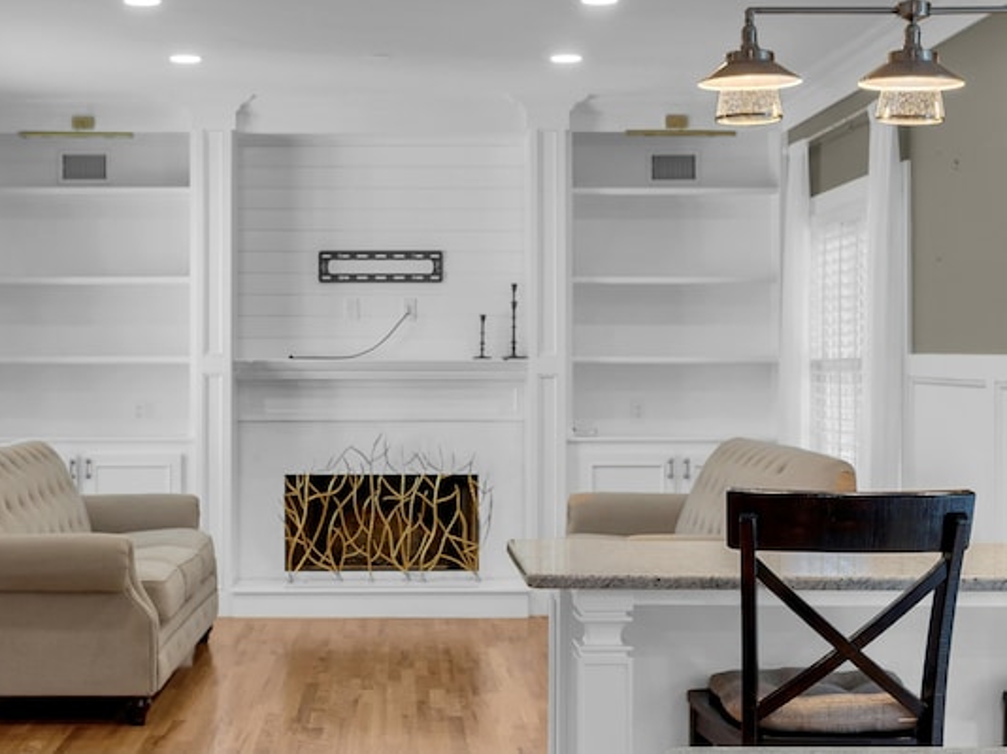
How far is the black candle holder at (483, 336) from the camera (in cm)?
770.7
